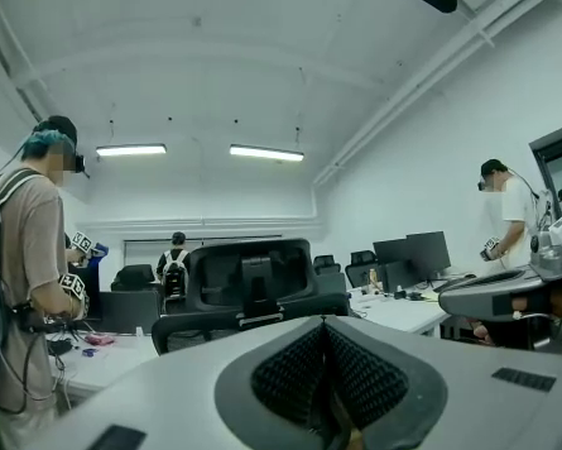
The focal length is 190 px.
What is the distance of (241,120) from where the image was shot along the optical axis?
9.799 feet

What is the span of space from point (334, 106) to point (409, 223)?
2159mm

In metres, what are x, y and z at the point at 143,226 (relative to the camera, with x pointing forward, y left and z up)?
(3.373, 2.612, -0.039)

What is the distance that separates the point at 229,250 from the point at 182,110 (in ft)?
10.55

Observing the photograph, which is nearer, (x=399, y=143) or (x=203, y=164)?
(x=399, y=143)

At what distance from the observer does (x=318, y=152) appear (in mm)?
3889

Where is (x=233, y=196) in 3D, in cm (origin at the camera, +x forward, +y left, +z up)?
(402.2, 101.1, 58.9)

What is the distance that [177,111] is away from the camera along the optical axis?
8.688 ft

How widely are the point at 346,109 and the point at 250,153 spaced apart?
5.653ft

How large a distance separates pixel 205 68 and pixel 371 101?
2470 millimetres

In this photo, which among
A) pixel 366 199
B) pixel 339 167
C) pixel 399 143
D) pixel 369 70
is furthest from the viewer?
pixel 339 167

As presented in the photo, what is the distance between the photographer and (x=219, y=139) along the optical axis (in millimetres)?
3312

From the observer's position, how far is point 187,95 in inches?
94.13

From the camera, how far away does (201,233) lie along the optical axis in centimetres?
375.8

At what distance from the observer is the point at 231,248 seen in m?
0.40

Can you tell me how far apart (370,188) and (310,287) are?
2901 mm

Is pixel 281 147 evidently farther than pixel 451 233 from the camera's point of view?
Yes

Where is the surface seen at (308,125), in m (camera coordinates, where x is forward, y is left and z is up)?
(3.131, -0.441, 1.763)

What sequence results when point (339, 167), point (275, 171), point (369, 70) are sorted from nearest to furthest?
point (369, 70), point (339, 167), point (275, 171)

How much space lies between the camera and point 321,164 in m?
4.30

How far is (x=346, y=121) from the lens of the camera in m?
3.00

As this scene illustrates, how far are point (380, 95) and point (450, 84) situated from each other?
3.662ft

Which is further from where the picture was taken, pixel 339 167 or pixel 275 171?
pixel 275 171
